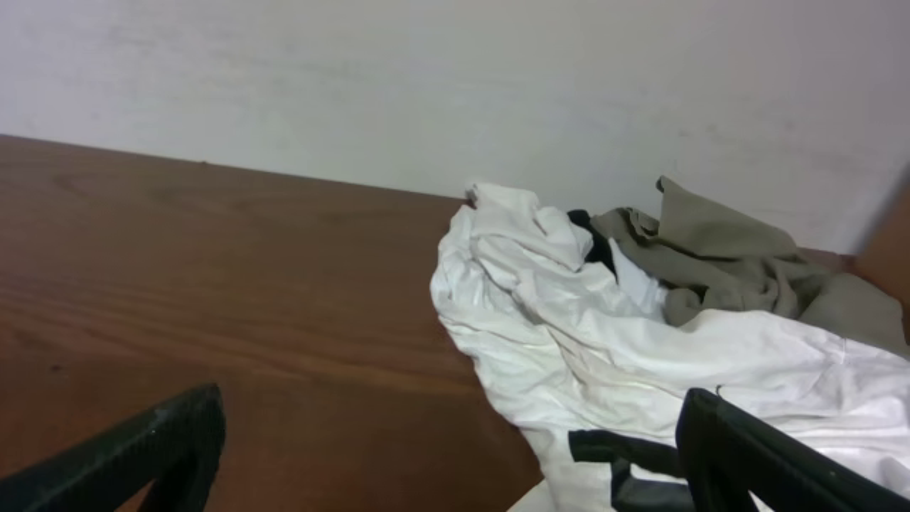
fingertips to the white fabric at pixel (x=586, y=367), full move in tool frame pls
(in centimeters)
It's 9.3 centimeters to the right, 13.3 centimeters down and 18.7 centimeters forward.

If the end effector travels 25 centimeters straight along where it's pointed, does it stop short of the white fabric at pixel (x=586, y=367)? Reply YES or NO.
NO

